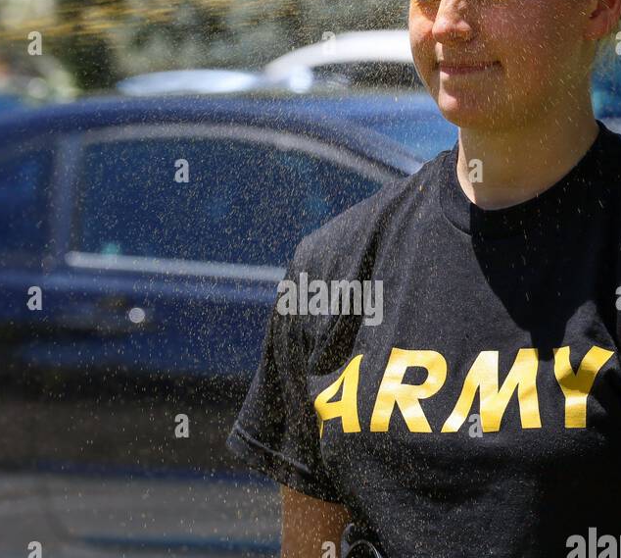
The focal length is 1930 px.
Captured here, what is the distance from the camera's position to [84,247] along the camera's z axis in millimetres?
4824

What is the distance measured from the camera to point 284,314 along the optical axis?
6.76ft

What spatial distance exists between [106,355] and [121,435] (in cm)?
135

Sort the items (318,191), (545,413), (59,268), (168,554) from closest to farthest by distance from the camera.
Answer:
(545,413), (318,191), (168,554), (59,268)

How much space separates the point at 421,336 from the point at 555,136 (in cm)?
24

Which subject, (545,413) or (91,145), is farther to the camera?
(91,145)

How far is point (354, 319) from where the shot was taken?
6.50 feet

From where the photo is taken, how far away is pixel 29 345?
5185 millimetres

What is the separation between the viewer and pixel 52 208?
17.4 ft

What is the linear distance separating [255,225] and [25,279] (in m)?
2.90

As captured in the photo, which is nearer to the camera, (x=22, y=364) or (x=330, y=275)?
(x=330, y=275)

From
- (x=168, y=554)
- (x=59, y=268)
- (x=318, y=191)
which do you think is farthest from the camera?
(x=59, y=268)

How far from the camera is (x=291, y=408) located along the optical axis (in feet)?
6.76

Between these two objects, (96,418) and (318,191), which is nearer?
(318,191)

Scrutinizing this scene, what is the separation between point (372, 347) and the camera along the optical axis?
1.93m

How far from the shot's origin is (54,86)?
5.95 metres

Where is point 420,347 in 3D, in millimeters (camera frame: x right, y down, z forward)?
(108, 67, 1891)

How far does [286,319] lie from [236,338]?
2.50 ft

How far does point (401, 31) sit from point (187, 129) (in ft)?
1.75

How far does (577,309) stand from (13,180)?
379 centimetres

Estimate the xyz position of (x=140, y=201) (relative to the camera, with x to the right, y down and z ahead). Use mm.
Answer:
(-291, -132, 3320)

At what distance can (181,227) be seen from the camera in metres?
2.94

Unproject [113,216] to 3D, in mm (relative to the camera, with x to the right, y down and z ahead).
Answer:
(-422, -134, 4148)
